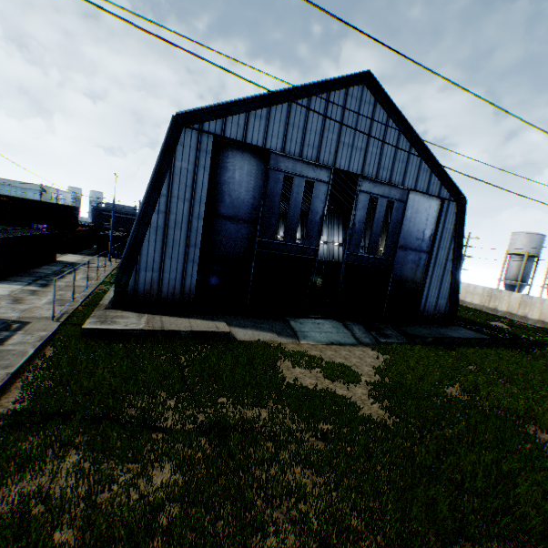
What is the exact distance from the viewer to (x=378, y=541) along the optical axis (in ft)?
19.8

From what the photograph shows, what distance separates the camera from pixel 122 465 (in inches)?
266

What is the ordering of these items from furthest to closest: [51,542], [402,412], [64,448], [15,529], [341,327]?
1. [341,327]
2. [402,412]
3. [64,448]
4. [15,529]
5. [51,542]

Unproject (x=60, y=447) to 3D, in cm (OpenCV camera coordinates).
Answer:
(-523, 424, 702)

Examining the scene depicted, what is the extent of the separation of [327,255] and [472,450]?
3804 cm

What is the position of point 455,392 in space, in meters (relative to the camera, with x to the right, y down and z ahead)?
(8.48, 5.55, 13.59)

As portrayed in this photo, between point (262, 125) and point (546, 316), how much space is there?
41.5 meters

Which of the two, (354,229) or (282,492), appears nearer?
(282,492)

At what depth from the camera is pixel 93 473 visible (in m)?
6.00

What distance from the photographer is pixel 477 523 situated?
22.1ft

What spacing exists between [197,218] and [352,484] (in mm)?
14738

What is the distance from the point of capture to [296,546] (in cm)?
560

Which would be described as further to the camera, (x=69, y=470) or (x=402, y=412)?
(x=402, y=412)

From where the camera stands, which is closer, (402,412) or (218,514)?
(218,514)

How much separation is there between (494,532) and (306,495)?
4283mm

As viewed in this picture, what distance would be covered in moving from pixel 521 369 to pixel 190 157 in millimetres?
23957

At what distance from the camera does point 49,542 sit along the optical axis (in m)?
4.48

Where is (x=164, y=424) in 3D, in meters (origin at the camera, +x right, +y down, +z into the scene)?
(-3.26, 4.47, 8.55)

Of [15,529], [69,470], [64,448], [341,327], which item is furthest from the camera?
[341,327]

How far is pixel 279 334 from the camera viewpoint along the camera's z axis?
1770cm

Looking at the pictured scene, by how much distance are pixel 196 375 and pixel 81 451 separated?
4.60 m

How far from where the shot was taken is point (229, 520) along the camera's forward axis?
578 cm

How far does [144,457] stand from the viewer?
279 inches
